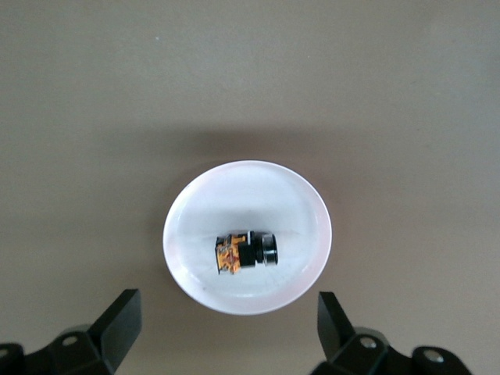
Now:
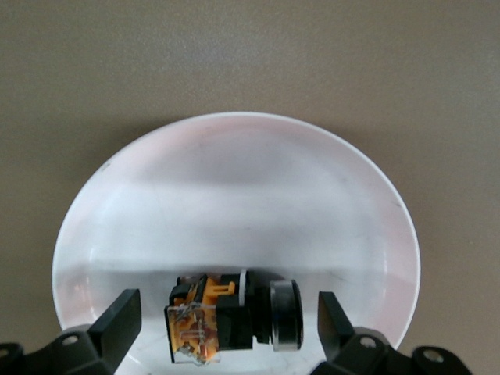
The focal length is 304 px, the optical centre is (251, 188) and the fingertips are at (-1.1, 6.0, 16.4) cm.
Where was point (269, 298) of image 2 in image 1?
[261, 242]
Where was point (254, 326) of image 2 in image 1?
[255, 254]
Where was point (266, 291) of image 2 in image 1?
[260, 239]
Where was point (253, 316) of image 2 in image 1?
[255, 248]
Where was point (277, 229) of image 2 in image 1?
[264, 210]
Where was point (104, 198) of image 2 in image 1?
[183, 201]
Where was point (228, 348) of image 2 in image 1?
[244, 266]
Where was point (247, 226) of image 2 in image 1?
[249, 209]
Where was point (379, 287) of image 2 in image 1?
[315, 236]
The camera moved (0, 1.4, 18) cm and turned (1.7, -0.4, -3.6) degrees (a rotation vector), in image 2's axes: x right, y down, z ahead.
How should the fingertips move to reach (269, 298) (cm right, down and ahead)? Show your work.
In image 1: (261, 242)
Lens distortion: small
With the camera's turn undone = (261, 242) rotated by (-1.7, 0.4, 3.6) degrees = (259, 252)
Shift in y = 252 − 298 = -46 px
Pixels from centre = 252 − 188 = 64 px
Depth = (focal length × move down − pixels from centre × move ahead) ÷ shift = (304 × 1.4 − 64 × 18) ÷ (-46) = (425.6 − 1152) ÷ (-46) = -726.4 ÷ (-46) = 15.8 cm
Right of the camera = (x − centre x) × depth ÷ focal length = (269 − 251) × 15.8 ÷ 304 = 0.9 cm
Down from the camera = (y − centre y) × depth ÷ focal length = (298 − 188) × 15.8 ÷ 304 = 5.7 cm
From the fingertips = (right, down, depth) − fingertips = (0.9, 5.7, 15.8) − (-1.1, 6.0, 16.4) = (2.0, -0.3, -0.6) cm
Would closing now pinch that exact spot? maybe
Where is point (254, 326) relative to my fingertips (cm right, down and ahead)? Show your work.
In image 1: (255, 254)
Lens distortion: small
With the camera's turn undone = (255, 254) rotated by (-1.7, 0.4, 3.6) degrees = (253, 264)
Shift in y = 264 − 326 = -62 px
Pixels from centre = 264 − 188 = 76 px
Depth = (focal length × move down − pixels from centre × move ahead) ÷ shift = (304 × 1.4 − 76 × 18) ÷ (-62) = (425.6 − 1368) ÷ (-62) = -942.4 ÷ (-62) = 15.2 cm
Right of the camera = (x − centre x) × depth ÷ focal length = (254 − 251) × 15.2 ÷ 304 = 0.1 cm
Down from the camera = (y − centre y) × depth ÷ focal length = (326 − 188) × 15.2 ÷ 304 = 6.9 cm
From the fingertips = (right, down, depth) − fingertips = (0.1, 6.9, 15.2) − (-1.1, 6.0, 16.4) = (1.2, 0.9, -1.2) cm
Would closing now pinch that exact spot? yes
